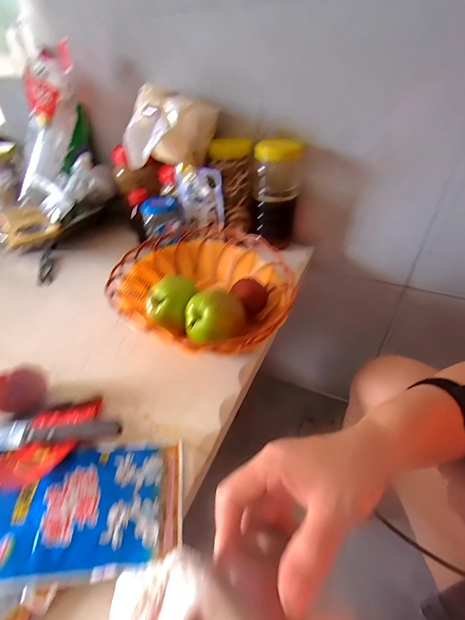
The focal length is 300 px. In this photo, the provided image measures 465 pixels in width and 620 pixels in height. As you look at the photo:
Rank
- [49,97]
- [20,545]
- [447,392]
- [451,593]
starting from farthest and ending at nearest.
[49,97], [451,593], [447,392], [20,545]

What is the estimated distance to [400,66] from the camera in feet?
1.06

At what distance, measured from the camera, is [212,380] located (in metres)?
0.35

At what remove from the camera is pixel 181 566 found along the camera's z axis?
0.16m

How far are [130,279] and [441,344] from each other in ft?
2.02

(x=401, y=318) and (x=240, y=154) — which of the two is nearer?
(x=240, y=154)

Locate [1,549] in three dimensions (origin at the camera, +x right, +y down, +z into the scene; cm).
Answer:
(-15.9, 16.6, 21.0)

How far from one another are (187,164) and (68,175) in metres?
0.24

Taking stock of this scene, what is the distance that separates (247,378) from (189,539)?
0.45 metres

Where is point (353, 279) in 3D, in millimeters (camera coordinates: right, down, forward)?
(243, -61, 609)

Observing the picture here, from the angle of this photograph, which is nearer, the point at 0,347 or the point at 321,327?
the point at 0,347

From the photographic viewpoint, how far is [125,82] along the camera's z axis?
55.7 centimetres

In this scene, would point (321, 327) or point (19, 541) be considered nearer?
point (19, 541)

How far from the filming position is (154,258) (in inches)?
18.38

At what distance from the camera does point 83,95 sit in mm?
612

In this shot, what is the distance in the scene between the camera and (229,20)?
1.509 feet

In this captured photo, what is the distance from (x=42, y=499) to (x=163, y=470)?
9.3 centimetres

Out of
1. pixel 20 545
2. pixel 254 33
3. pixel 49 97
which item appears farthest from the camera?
pixel 49 97

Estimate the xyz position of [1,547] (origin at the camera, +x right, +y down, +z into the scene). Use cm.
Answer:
(-16.1, 16.5, 21.1)

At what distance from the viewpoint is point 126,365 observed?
364 millimetres

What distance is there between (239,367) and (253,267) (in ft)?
0.48

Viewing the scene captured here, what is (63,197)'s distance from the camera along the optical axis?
1.724ft

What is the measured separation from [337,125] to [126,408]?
53.9cm
